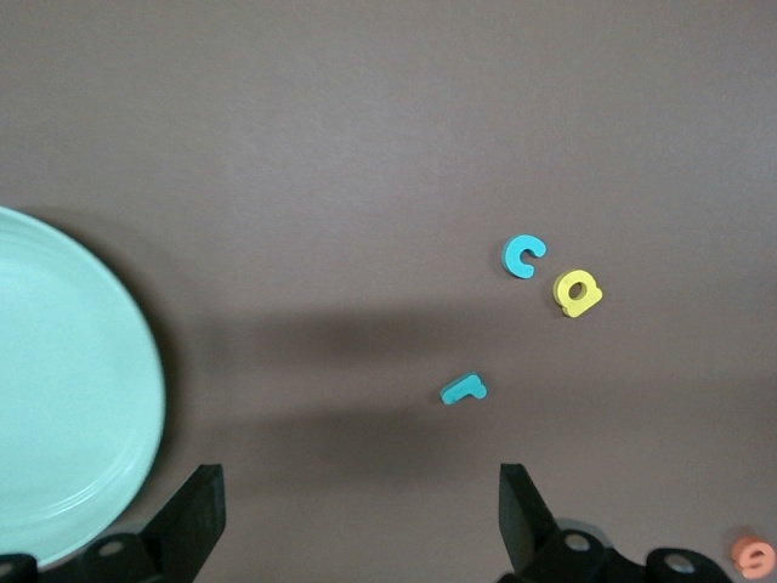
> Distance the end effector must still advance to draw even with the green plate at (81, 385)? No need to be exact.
10 cm
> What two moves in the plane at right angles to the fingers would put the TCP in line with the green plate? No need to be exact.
16 cm to the left / 0 cm up
